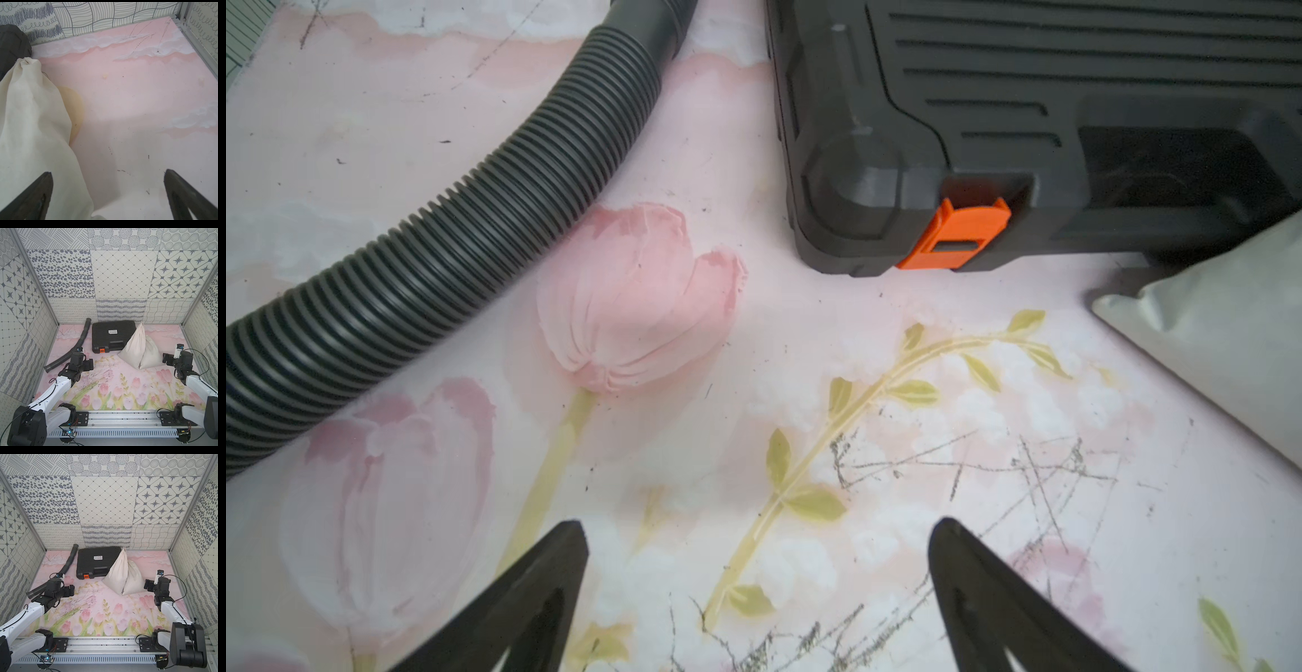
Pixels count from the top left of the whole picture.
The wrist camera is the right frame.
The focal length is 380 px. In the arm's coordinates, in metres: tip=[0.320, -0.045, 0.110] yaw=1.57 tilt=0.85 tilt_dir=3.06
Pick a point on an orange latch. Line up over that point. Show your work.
Orange latch: at (953, 234)
Going straight down, the gripper lands at: (741, 517)
Error right in the image ≈ 0.097 m
Error up in the image ≈ 0.114 m
Image right, in the arm's axes = (cos(yaw), sin(yaw)) = (cos(1.57), sin(1.57)) = (0.001, 1.000)
Image up, in the arm's axes = (-sin(yaw), cos(yaw)) = (-1.000, 0.001)
Move = error right × image right + error up × image up = 0.097 × (0.001, 1.000) + 0.114 × (-1.000, 0.001) = (-0.114, 0.097) m
Target = tip + move = (0.320, -0.045) + (-0.114, 0.097) = (0.206, 0.052) m
Length of the move = √((-0.114)² + 0.097²) = 0.150 m
Lined up before the move (within 0.02 m)? 0.150 ≥ 0.02, so no
